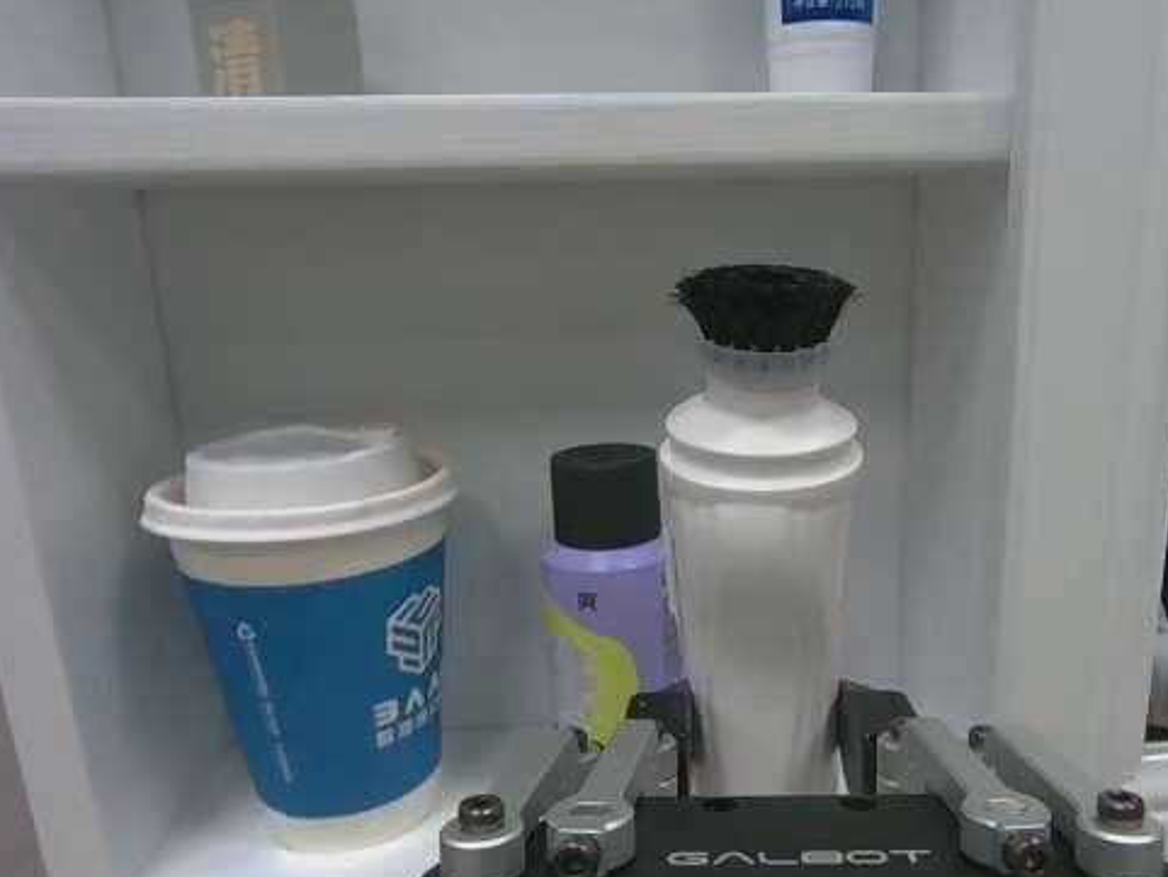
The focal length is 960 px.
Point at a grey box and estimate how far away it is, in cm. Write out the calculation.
Pixel: (275, 18)
Edges: (190, 19), (355, 19)
Apparent size = 355 - 190 = 165 px
Actual size ≈ 4.4 cm
Distance from the camera = focal length * actual size / apparent size = 960 * 4.4 / 165 = 25.6 cm
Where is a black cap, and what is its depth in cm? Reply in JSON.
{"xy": [605, 496], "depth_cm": 29.5}
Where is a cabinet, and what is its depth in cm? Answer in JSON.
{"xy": [469, 132], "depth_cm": 23.9}
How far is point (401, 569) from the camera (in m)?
0.282
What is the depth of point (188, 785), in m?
0.321
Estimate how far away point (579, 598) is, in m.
0.295
